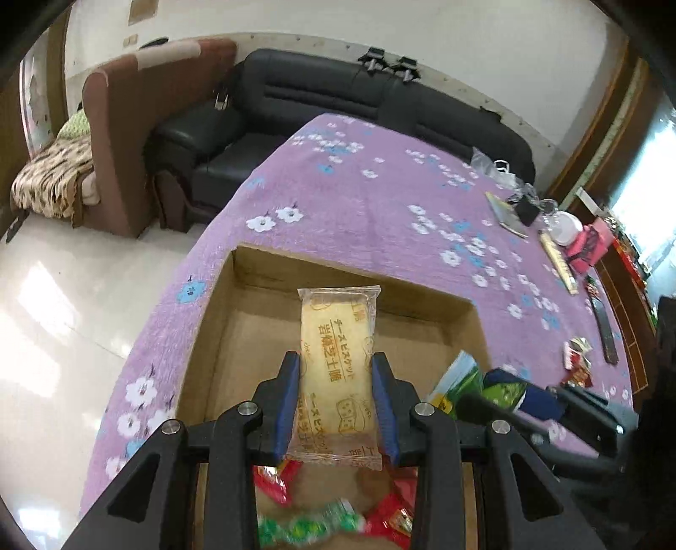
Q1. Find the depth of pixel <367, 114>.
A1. Roughly 108.5 centimeters.

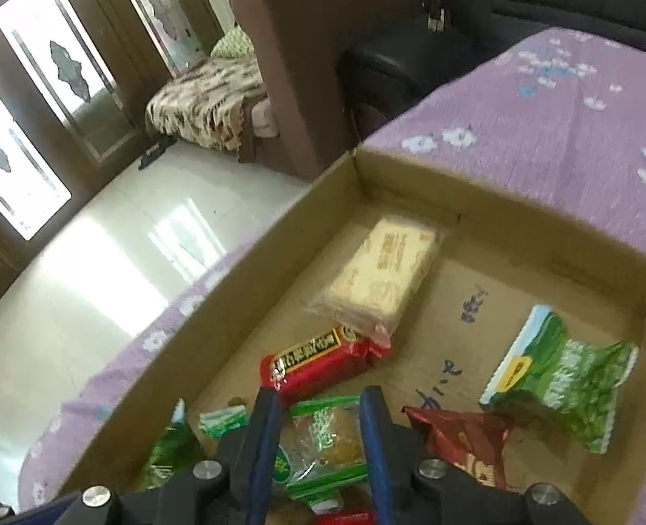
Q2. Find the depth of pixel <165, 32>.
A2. Roughly 236.7 centimeters.

